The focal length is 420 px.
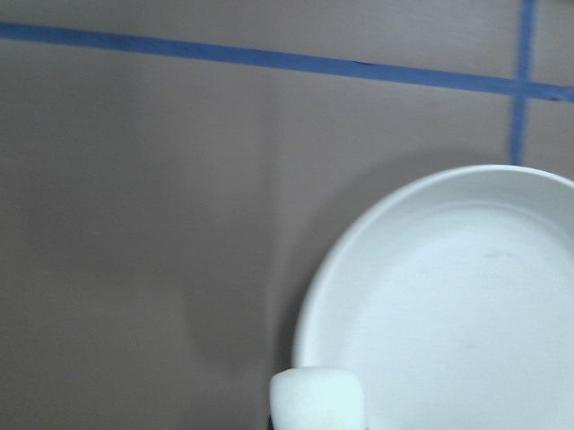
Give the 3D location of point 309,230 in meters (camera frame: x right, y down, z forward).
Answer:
(0.014, 0.009, 0.256)

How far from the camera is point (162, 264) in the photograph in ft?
0.83

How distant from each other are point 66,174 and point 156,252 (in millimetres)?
72

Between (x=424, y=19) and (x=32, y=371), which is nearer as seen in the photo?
(x=32, y=371)

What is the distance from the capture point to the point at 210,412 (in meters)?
0.25

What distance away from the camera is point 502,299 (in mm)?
262

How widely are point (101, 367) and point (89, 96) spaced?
0.539ft

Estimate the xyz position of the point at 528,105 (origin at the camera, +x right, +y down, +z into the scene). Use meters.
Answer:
(0.158, -0.073, 0.272)

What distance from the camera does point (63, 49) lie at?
0.832 feet

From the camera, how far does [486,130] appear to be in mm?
269

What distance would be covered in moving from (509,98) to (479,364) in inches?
6.77

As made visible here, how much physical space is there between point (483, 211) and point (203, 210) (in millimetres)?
173

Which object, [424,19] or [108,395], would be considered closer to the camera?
[108,395]

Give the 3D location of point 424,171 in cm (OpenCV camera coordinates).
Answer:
(8.7, -2.9, 26.4)

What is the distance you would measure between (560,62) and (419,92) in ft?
0.33

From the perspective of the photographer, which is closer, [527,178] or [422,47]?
[527,178]

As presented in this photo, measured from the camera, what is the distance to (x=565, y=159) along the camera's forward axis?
27.3cm

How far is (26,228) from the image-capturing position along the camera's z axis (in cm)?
24.9

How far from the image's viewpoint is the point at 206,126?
25.5cm

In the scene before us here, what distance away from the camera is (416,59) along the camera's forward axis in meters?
0.27

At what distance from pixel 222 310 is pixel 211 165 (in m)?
0.09
